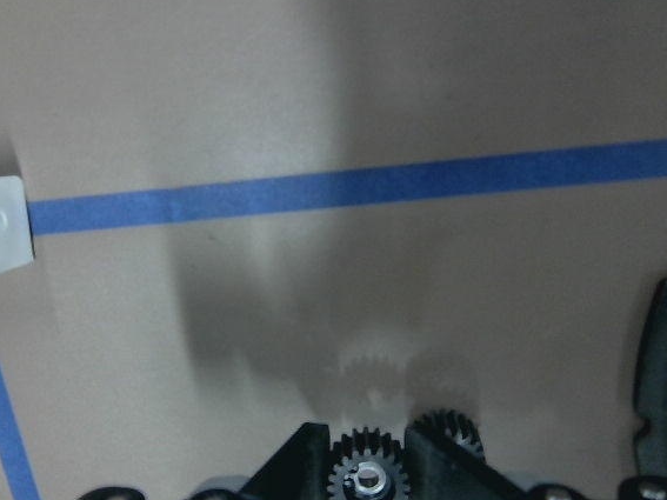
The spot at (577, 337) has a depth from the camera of 16.0 centimetres.
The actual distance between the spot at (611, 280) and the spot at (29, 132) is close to 16.8 centimetres.
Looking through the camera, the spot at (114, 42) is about 14.3 centimetres away.
